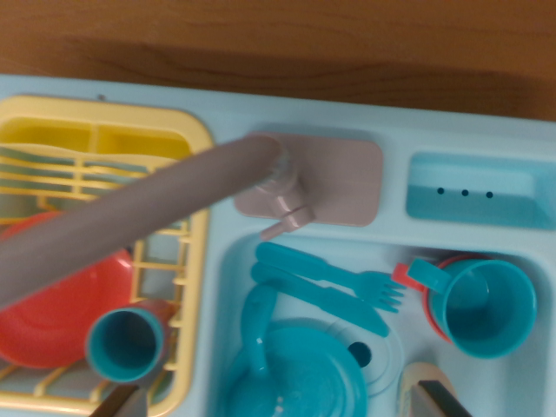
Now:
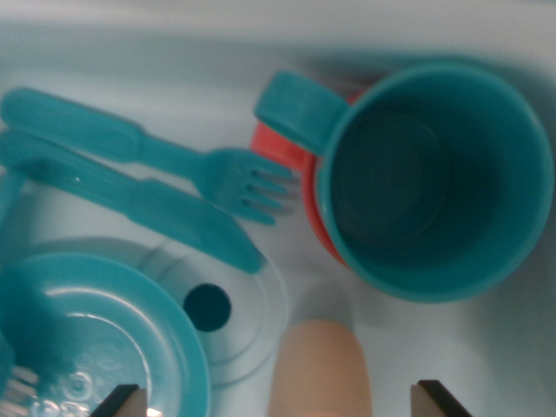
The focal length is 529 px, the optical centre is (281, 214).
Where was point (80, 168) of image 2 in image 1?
[295, 283]
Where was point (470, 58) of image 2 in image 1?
[500, 252]
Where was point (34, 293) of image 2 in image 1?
[276, 348]
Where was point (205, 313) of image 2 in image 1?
[358, 357]
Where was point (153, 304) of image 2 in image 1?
[335, 353]
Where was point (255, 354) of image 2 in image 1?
[386, 380]
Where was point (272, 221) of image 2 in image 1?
[396, 311]
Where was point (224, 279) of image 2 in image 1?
[368, 339]
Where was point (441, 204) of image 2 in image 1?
[485, 305]
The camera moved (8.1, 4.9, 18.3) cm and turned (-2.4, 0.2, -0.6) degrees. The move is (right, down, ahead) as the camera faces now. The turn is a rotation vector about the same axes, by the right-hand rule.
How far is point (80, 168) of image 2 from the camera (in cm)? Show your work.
Match in image 1: (295, 283)
Lens distortion: small
With the camera's turn undone = (295, 283) rotated by (2.4, -0.2, 0.6) degrees = (292, 261)
Shift in x = 292 - 80 = 212 px
Pixels from centre = 292 - 281 = 11 px
Depth = (focal length * move right - pixels from centre * move ahead) / shift = (529 * 8.1 - 11 * 18.3) / 212 = (4284.9 - 201.3) / 212 = 4083.6 / 212 = 19.3 cm
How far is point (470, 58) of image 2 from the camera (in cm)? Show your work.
Match in image 1: (500, 252)
Lens distortion: small
With the camera's turn undone = (500, 252) rotated by (2.4, -0.2, 0.6) degrees = (497, 232)
Shift in y = 232 - 58 = 174 px
Pixels from centre = 232 - 214 = 18 px
Depth = (focal length * move down - pixels from centre * move ahead) / shift = (529 * 4.9 - 18 * 18.3) / 174 = (2592.1 - 329.4) / 174 = 2262.7 / 174 = 13.0 cm
